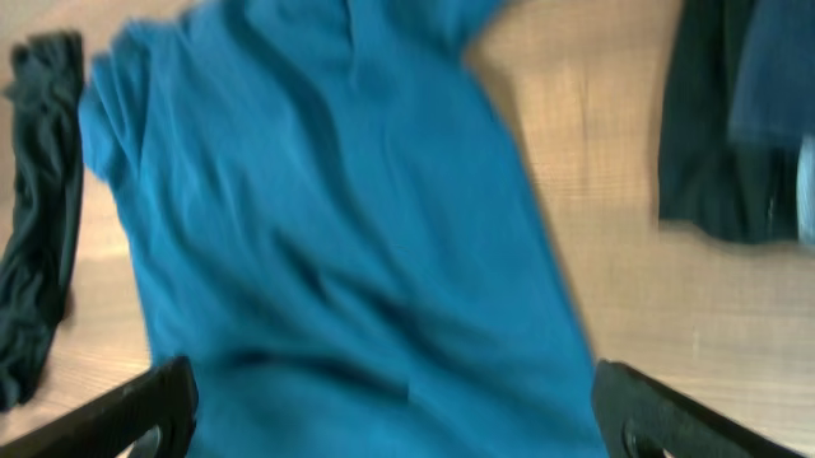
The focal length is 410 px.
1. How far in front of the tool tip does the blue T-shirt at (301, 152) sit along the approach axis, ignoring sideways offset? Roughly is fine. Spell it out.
three hundred thirteen millimetres
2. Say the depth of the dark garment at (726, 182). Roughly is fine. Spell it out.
two hundred twenty-nine millimetres
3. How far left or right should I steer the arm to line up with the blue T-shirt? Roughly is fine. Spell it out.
ninety-nine millimetres to the left
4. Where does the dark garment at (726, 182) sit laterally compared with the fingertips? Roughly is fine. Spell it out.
one hundred eighty millimetres to the right
